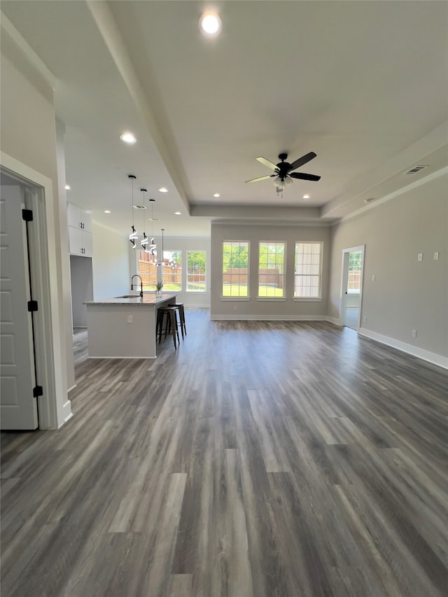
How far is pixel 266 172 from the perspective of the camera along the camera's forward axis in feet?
14.6

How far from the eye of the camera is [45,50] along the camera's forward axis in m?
1.74

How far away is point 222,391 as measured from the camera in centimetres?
287

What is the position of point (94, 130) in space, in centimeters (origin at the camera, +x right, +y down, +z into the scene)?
(-142, -185, 270)

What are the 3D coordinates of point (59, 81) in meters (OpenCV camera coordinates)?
(-1.35, -1.79, 2.02)

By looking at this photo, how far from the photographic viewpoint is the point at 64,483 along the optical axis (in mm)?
1576

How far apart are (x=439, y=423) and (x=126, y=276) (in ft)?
31.7

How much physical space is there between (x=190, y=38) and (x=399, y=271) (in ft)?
15.9

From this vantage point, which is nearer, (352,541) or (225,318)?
(352,541)

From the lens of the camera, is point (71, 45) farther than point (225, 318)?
No

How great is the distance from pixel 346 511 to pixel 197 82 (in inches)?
140

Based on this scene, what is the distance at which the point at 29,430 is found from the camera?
209 centimetres

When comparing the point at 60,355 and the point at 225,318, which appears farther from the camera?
the point at 225,318

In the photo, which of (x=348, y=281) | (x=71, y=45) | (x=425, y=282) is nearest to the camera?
(x=71, y=45)

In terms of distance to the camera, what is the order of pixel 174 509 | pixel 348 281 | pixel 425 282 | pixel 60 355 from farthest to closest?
pixel 348 281 → pixel 425 282 → pixel 60 355 → pixel 174 509

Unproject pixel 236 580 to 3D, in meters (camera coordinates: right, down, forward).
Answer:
(0.05, 1.24, 1.08)

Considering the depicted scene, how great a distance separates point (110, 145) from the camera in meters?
3.01

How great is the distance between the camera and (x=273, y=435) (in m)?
2.08

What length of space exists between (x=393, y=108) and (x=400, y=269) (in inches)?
115

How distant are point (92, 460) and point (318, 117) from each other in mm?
4075

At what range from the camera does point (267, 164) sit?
133 inches

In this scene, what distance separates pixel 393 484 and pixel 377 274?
15.5 feet

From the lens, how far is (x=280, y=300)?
7.70 meters
